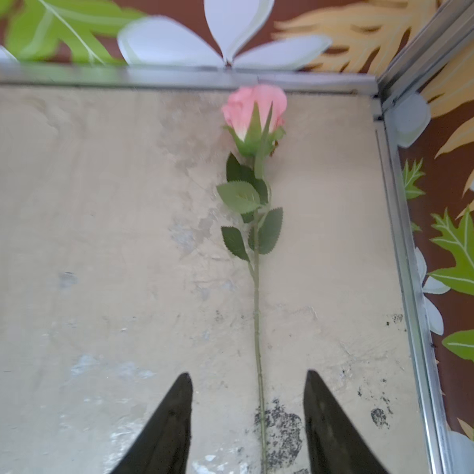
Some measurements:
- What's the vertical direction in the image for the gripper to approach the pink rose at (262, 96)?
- Up
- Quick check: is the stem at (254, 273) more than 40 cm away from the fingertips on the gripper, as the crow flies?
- No
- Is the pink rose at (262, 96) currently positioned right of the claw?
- Yes
